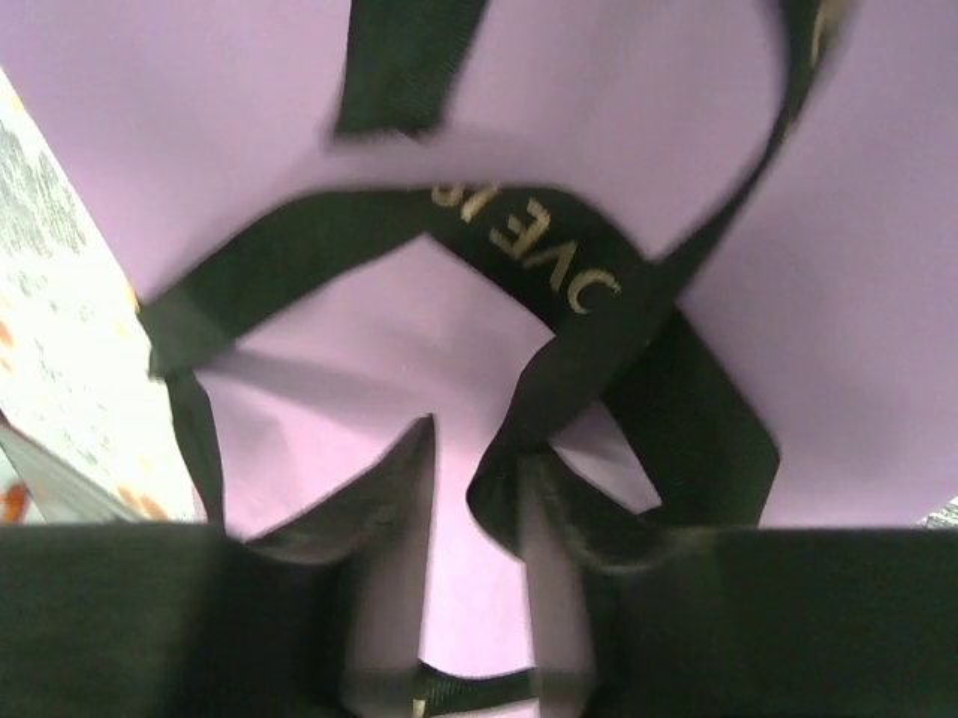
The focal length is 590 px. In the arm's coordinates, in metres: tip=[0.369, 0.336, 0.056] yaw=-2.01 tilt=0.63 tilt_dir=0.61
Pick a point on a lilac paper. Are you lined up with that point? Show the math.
Lilac paper: pixel (184, 111)
Spot straight below the gripper: (478, 428)
Error right in the picture ≈ -0.071 m
Error up in the picture ≈ 0.072 m
Picture right, in the arm's axes = (cos(yaw), sin(yaw)) = (cos(-2.01), sin(-2.01)) = (-0.425, -0.905)
Picture up, in the arm's axes = (-sin(yaw), cos(yaw)) = (0.905, -0.425)
Move = error right × picture right + error up × picture up = -0.071 × (-0.425, -0.905) + 0.072 × (0.905, -0.425) = (0.095, 0.034) m
Target = tip + move = (0.369, 0.336) + (0.095, 0.034) = (0.464, 0.370) m
Length of the move = √(0.095² + 0.034²) = 0.101 m
Lined up (within 0.02 m)? 0.101 ≥ 0.02, so no
